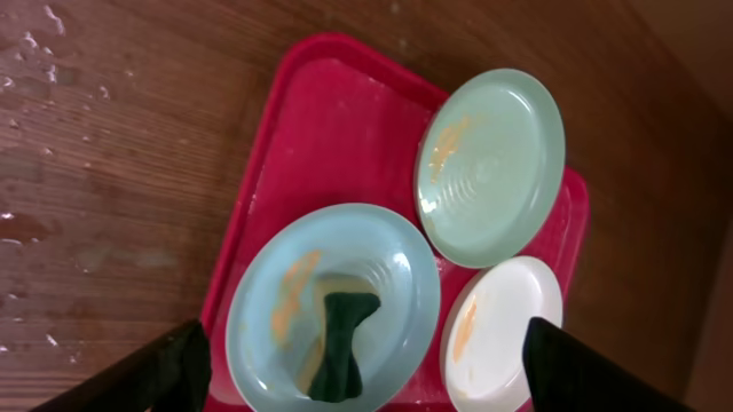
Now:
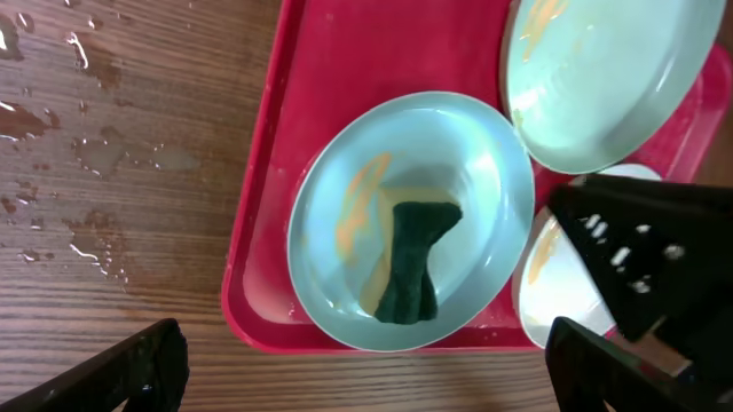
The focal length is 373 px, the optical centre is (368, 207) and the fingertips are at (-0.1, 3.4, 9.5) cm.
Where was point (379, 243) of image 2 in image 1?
[315, 328]
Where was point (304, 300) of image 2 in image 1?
[238, 383]
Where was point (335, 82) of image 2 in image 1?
[288, 196]
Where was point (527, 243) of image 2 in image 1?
[437, 327]
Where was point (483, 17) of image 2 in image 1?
[400, 150]
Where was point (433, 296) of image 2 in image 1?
[358, 376]
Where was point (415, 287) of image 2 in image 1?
[342, 368]
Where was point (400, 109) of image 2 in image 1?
[329, 216]
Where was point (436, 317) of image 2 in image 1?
[362, 395]
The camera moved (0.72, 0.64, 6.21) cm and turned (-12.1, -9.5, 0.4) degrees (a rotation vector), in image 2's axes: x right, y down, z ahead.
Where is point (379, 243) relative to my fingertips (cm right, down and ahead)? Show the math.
Same point in image 1: (315, 328)
Lens distortion: small
With the camera's turn undone = (315, 328) rotated by (12.1, 9.5, -0.4) degrees = (379, 245)
Parallax in y = 245 − 243 = 2 px, too small to triangulate
Depth ≈ 25.8 cm
Right of the camera = (x − centre x) × depth ÷ focal length = (379 − 368) × 25.8 ÷ 373 = 0.8 cm
Down from the camera = (y − centre y) × depth ÷ focal length = (243 − 207) × 25.8 ÷ 373 = 2.5 cm
Offset = (right, down, depth) − fingertips = (0.8, 2.5, 25.8) − (-0.1, 3.4, 9.5) = (0.9, -0.9, 16.3) cm
Between the fingers? no
